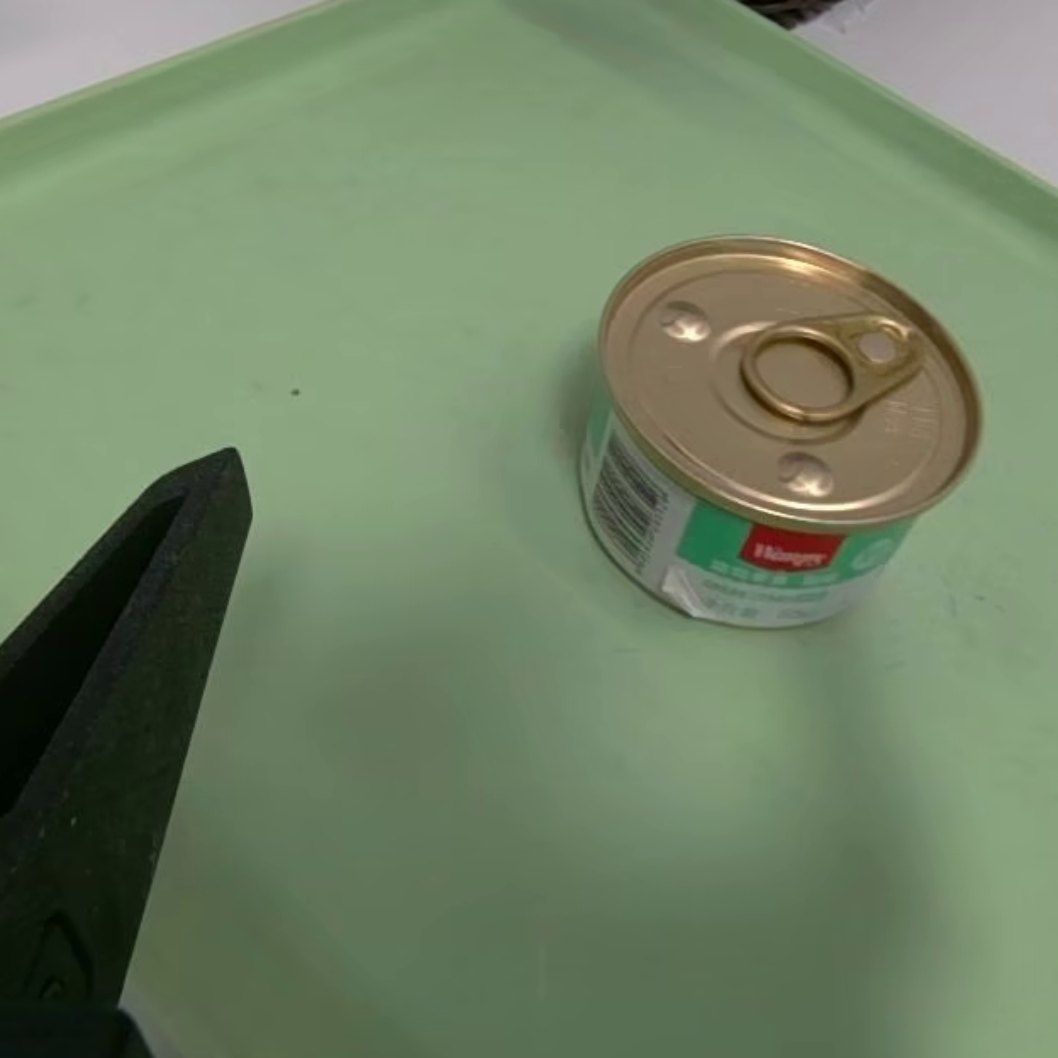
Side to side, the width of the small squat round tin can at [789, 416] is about 61 mm.
